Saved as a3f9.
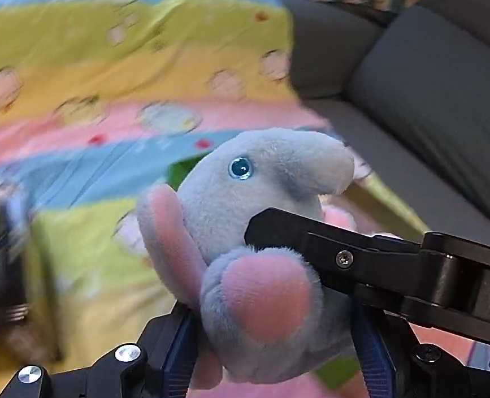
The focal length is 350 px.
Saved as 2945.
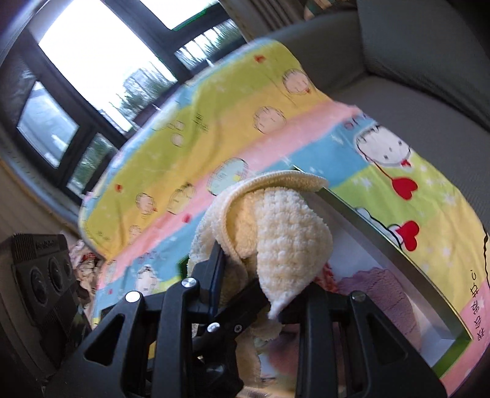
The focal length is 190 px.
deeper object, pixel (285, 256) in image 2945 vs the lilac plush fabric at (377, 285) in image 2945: The lilac plush fabric at (377, 285) in image 2945.
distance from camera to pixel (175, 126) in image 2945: 45.8 cm.
